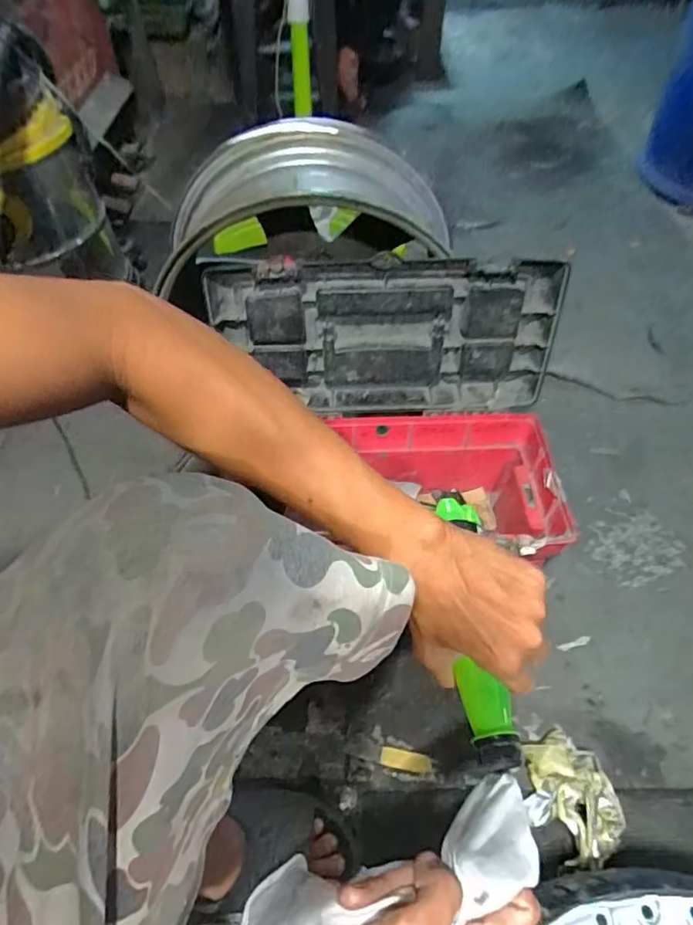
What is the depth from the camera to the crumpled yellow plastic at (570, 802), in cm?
58.2
